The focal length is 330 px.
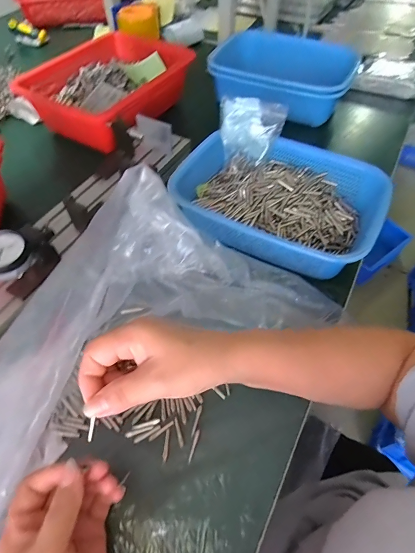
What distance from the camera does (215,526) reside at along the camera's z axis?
30.1 cm

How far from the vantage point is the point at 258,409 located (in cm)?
36.5

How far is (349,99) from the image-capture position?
73.3cm

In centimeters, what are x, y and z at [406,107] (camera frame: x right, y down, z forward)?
(44.9, -38.3, 74.9)

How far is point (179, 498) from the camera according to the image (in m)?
0.313

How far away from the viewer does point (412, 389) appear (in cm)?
28.6

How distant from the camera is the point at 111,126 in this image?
541mm

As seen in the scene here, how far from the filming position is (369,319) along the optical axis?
1.487m

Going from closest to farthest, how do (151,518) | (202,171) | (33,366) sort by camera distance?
(151,518) < (33,366) < (202,171)

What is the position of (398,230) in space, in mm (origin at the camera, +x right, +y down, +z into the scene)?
(775, -186, 1349)

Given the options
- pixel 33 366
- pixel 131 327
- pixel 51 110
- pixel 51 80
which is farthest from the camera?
pixel 51 80

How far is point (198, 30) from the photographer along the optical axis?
2.974ft

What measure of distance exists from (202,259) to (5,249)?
0.222 meters

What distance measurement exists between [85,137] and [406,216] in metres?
1.688

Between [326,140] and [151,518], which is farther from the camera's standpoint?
[326,140]

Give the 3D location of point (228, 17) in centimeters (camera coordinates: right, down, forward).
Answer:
(4.5, -57.2, 73.1)

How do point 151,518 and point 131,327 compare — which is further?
point 151,518

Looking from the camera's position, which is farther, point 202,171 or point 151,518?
point 202,171

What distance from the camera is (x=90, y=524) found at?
0.929ft

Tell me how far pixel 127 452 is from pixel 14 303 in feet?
0.747

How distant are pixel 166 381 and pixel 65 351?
0.175 meters

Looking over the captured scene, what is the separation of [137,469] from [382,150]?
0.692m

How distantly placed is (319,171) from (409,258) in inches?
62.41
